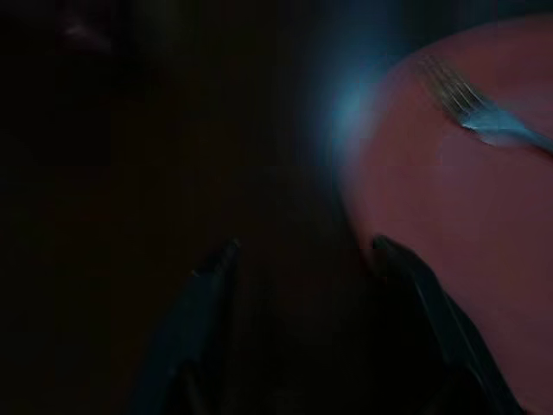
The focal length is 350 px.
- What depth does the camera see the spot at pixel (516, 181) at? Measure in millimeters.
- 156 millimeters
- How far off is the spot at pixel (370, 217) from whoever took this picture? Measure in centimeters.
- 17.1 centimeters
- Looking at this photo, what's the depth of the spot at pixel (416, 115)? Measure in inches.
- 6.9 inches
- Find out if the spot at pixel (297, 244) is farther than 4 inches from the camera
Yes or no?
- Yes
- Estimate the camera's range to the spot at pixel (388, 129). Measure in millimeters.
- 181 millimeters
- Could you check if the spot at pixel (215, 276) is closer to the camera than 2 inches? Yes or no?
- No
